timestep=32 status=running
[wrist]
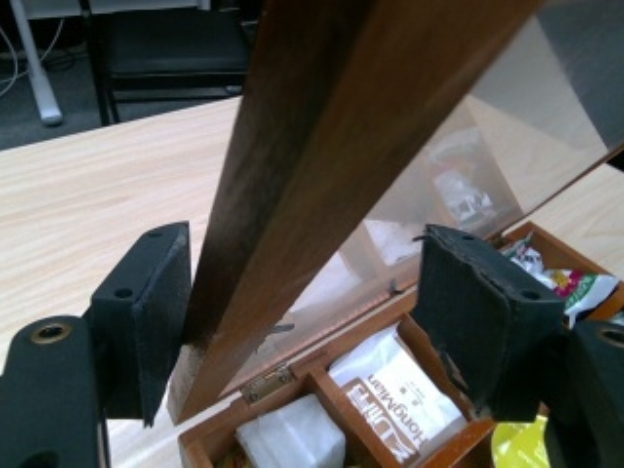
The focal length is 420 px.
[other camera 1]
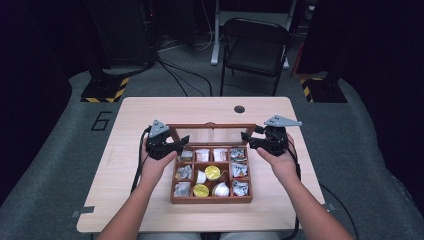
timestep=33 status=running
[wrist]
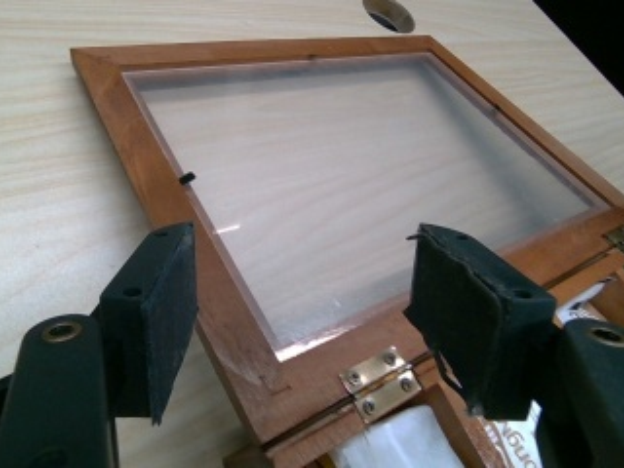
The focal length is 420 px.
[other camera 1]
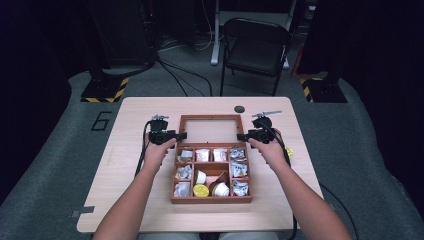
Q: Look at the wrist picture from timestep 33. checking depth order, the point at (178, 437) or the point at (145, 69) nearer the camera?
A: The point at (178, 437).
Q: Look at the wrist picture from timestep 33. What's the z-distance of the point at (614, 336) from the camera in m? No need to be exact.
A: 0.07 metres.
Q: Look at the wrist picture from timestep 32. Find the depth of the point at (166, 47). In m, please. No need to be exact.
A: 1.04 metres.
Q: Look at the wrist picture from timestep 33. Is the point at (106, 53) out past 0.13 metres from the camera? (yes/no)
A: Yes.
